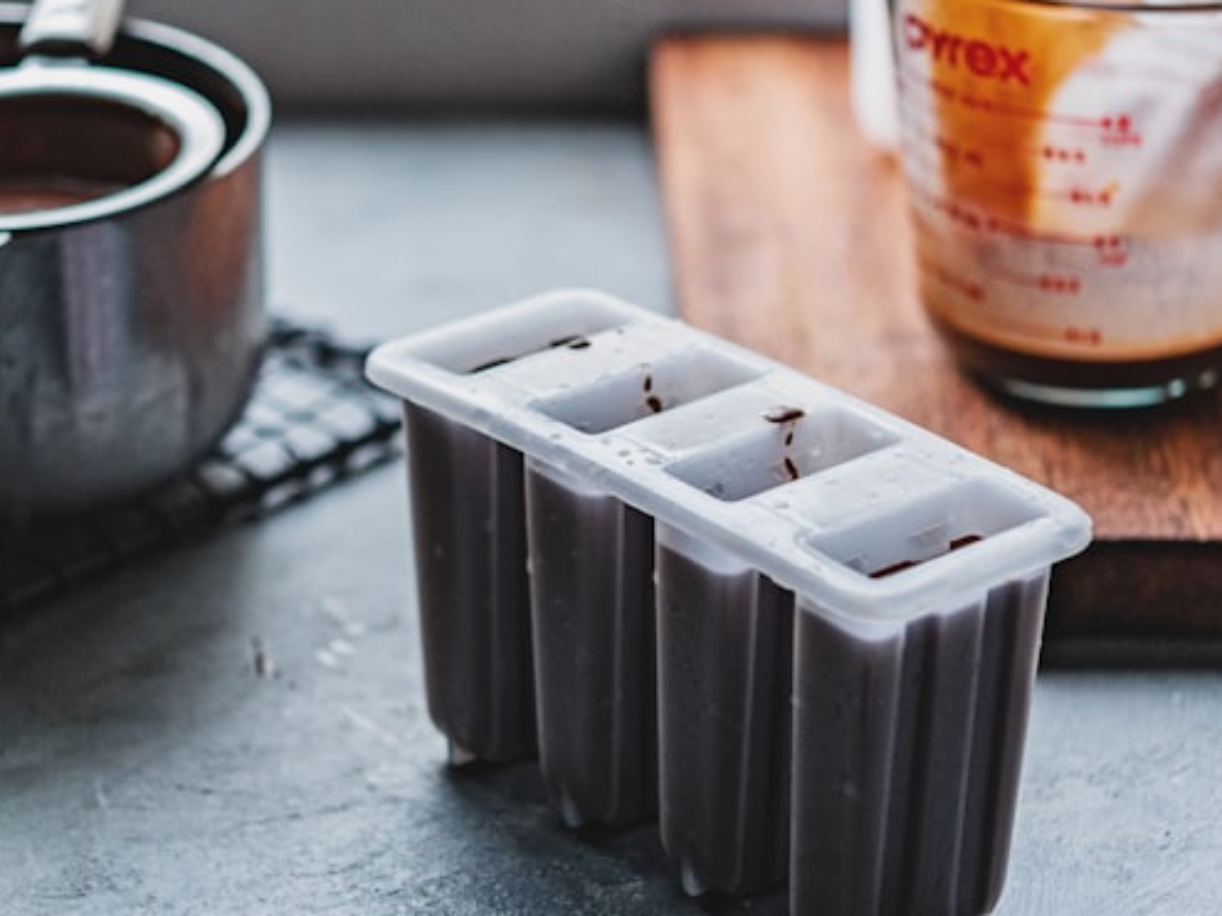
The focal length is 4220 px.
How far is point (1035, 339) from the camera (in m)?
1.069
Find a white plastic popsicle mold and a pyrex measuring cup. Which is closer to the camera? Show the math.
White plastic popsicle mold: pixel (729, 611), depth ≈ 87.5 cm
Pyrex measuring cup: pixel (1139, 117), depth ≈ 103.5 cm
Comparison: 87.5 < 103.5
Closer: white plastic popsicle mold
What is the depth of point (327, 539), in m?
1.072
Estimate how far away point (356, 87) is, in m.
1.345
